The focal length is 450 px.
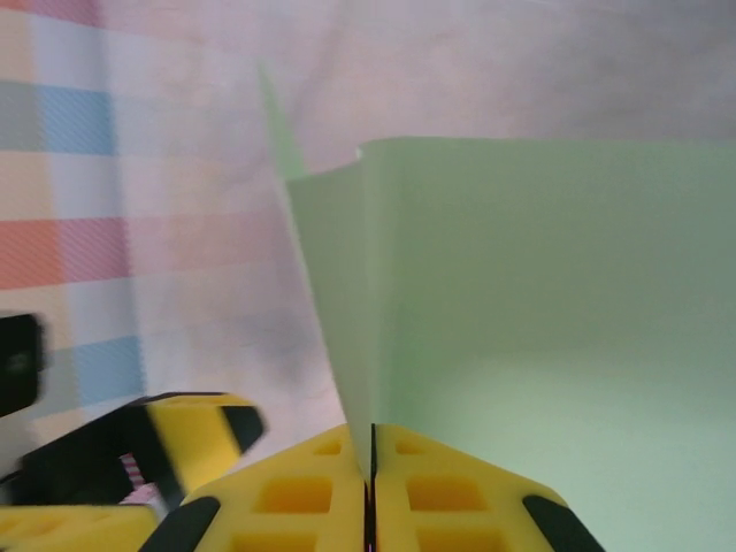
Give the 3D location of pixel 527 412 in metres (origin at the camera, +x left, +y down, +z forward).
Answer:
(-0.058, 0.047, 0.158)

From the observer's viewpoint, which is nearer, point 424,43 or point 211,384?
point 424,43

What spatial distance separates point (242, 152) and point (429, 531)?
294mm

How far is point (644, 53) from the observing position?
121 millimetres

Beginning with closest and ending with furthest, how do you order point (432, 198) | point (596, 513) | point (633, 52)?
point (633, 52)
point (596, 513)
point (432, 198)

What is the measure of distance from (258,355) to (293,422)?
58 millimetres

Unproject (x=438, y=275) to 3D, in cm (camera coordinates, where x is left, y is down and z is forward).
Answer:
(-3.0, -0.1, 17.8)

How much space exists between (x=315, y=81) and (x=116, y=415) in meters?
0.204

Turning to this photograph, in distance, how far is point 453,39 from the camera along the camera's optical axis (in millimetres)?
167

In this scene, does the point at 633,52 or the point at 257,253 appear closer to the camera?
the point at 633,52

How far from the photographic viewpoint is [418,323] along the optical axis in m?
0.186

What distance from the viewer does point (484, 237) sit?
0.163 m

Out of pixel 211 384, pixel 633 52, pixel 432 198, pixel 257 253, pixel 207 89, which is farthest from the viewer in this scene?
pixel 211 384

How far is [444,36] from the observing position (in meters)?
0.170

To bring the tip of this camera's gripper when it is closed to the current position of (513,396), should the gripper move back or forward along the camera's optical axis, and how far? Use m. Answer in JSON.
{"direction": "forward", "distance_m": 0.068}

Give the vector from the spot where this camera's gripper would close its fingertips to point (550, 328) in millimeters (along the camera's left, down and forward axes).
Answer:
(-61, -18, 57)

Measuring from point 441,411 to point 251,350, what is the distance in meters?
0.195

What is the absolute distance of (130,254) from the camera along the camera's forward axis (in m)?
0.601

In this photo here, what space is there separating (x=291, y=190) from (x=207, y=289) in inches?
6.75

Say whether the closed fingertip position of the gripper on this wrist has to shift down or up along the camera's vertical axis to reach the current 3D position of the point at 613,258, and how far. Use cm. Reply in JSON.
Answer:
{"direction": "up", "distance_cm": 4.1}

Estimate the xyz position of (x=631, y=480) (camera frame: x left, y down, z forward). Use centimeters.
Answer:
(-8.2, 6.1, 13.6)

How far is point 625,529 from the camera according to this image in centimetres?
13.7

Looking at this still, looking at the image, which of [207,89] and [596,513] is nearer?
[596,513]

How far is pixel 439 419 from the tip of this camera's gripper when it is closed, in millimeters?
95

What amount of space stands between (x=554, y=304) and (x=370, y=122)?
0.116 metres

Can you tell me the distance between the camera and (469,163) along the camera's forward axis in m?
0.166

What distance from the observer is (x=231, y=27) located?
30.0 cm
